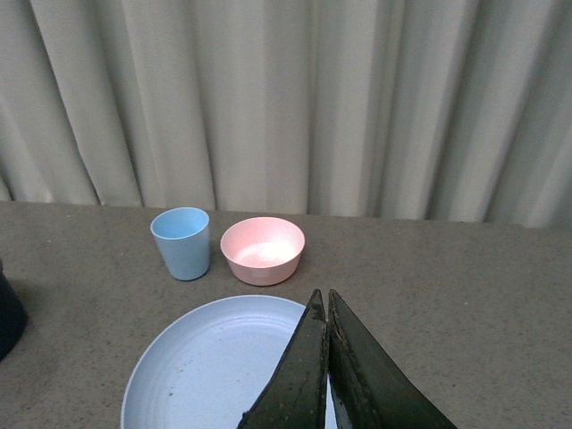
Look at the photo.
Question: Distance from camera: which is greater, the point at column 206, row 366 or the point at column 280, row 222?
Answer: It's the point at column 280, row 222.

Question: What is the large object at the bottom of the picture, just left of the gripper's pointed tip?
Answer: It is a pale, round plate.

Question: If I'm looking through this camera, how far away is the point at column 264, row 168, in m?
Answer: It's roughly 0.607 m from the lens.

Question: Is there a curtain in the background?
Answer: Yes, there is.

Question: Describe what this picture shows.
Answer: A pale round plate, a blue cup and a pink bowl-like cup sit on a grey-brown table in front of a light grey curtain, with a dark pointed gripper at the bottom and part of a dark object at the left edge.

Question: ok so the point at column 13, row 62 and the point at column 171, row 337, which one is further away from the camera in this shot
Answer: It's the point at column 13, row 62.

